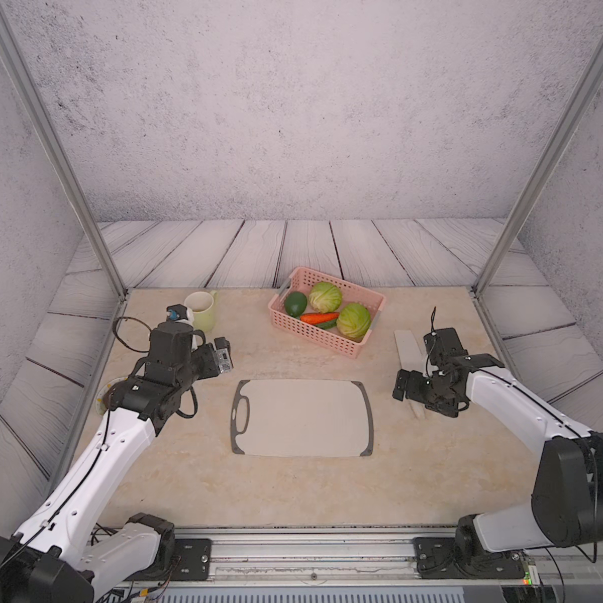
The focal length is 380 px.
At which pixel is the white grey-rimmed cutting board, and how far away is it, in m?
(329, 417), 0.947 m
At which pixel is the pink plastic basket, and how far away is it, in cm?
(300, 280), 121.6 cm
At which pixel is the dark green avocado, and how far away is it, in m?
(295, 304), 1.149 m
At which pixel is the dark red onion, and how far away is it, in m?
(107, 397), 0.919 m
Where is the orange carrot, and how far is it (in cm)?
(310, 319), 112.8 cm
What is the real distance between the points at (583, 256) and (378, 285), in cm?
54.7
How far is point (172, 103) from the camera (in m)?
0.851
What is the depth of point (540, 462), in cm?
46.0
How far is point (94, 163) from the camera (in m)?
0.952
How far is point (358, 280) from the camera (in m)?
1.246
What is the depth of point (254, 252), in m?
1.164
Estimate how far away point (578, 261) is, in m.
0.862
